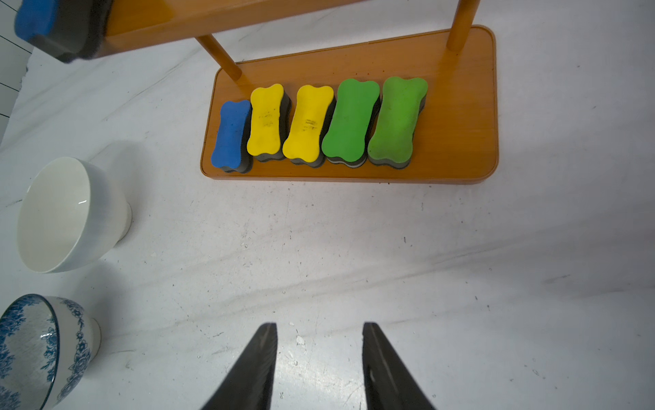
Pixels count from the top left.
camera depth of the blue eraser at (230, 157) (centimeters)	23.8
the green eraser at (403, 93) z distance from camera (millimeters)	194
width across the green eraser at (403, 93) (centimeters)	3.1
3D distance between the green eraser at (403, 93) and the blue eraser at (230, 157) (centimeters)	17.4
